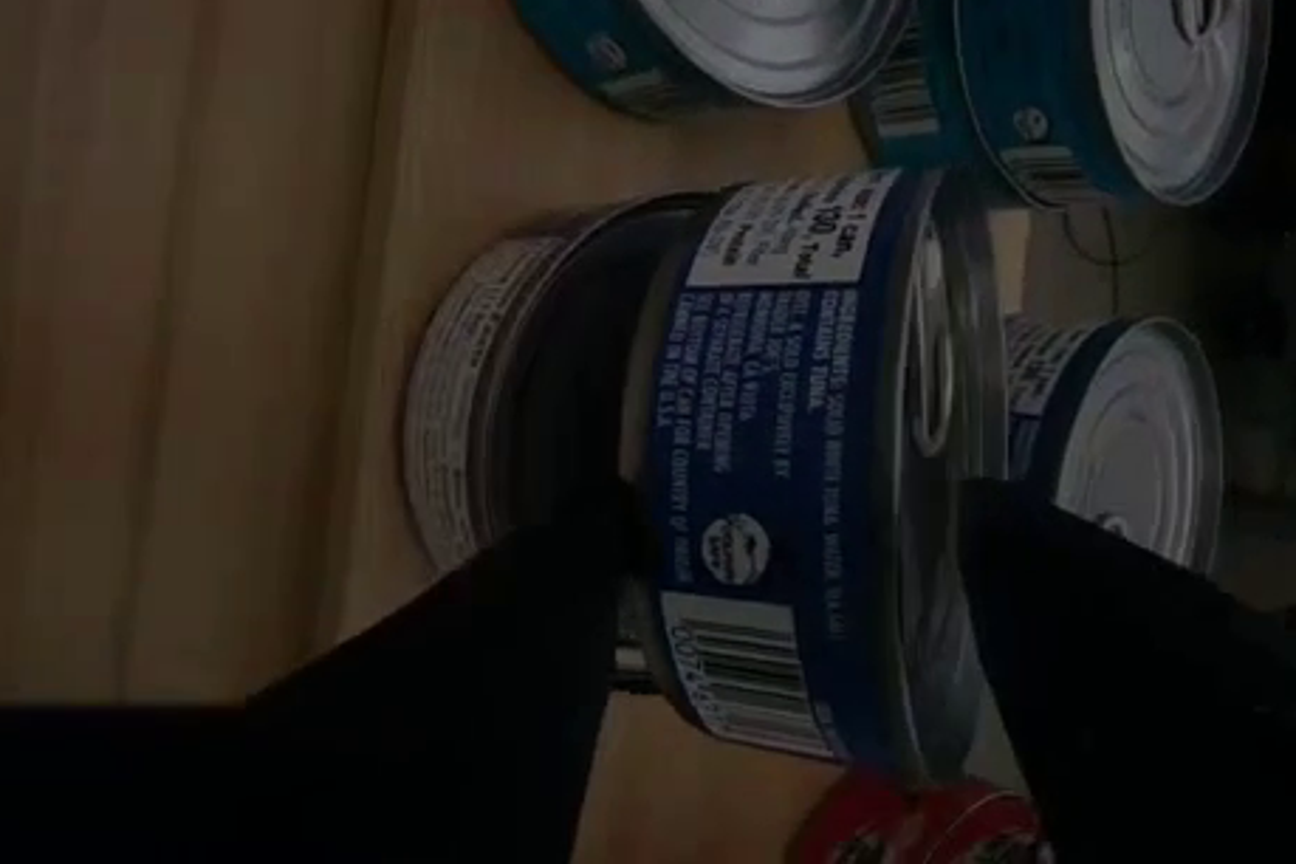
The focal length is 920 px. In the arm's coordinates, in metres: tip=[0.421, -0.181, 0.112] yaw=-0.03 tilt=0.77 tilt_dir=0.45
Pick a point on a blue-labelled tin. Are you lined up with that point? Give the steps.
Blue-labelled tin: at (783, 413)
Spot straight below the gripper: (790, 516)
Offset right in the image ≈ -0.005 m
Offset up in the image ≈ 0.013 m
Image right, in the arm's axes = (cos(yaw), sin(yaw)) = (cos(-0.03), sin(-0.03)) = (1.000, -0.030)
Image up, in the arm's axes = (-sin(yaw), cos(yaw)) = (0.030, 1.000)
Move = offset right × image right + offset up × image up = -0.005 × (1.000, -0.030) + 0.013 × (0.030, 1.000) = (-0.005, 0.013) m
New position = tip + move = (0.421, -0.181) + (-0.005, 0.013) = (0.416, -0.168) m
Distance to move = √((-0.005)² + 0.013²) = 0.014 m
Lined up (within 0.02 m)? 0.014 < 0.02, so yes
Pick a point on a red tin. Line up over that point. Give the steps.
Red tin: at (924, 820)
Spot straight below the gripper: (790, 516)
Offset right in the image ≈ 0.102 m
Offset up in the image ≈ -0.095 m
Image right, in the arm's axes = (cos(yaw), sin(yaw)) = (cos(-0.03), sin(-0.03)) = (1.000, -0.030)
Image up, in the arm's axes = (-sin(yaw), cos(yaw)) = (0.030, 1.000)
Move = offset right × image right + offset up × image up = 0.102 × (1.000, -0.030) + (-0.095) × (0.030, 1.000) = (0.099, -0.098) m
New position = tip + move = (0.421, -0.181) + (0.099, -0.098) = (0.520, -0.279) m
Distance to move = √(0.099² + (-0.098)²) = 0.139 m
Lined up before the move (within 0.02 m)? 0.139 ≥ 0.02, so no
